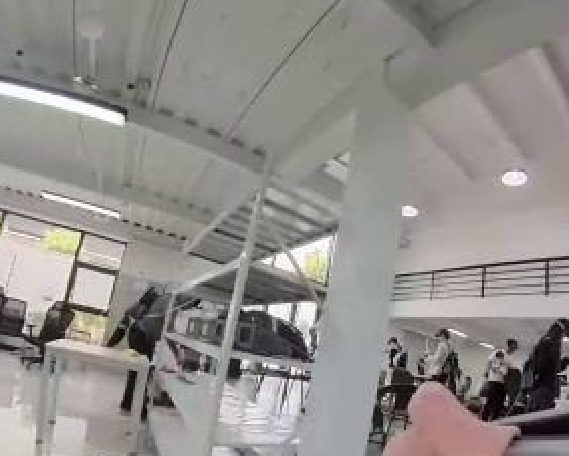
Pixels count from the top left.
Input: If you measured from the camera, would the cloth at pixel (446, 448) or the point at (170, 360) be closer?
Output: the cloth at pixel (446, 448)
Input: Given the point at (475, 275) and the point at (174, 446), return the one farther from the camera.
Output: the point at (475, 275)
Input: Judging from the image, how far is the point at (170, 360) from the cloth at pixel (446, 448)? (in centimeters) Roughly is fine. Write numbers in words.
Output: three hundred fourteen centimetres
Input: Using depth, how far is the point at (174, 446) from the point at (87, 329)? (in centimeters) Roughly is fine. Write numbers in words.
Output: three hundred forty-three centimetres
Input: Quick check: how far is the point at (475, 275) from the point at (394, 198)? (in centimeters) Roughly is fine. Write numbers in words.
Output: five hundred ninety-one centimetres
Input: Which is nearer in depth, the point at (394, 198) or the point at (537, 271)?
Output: the point at (394, 198)
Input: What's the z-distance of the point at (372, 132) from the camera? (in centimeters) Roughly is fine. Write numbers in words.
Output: one hundred seventy centimetres
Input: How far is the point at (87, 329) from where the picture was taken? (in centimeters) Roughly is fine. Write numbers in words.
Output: four hundred thirty-three centimetres
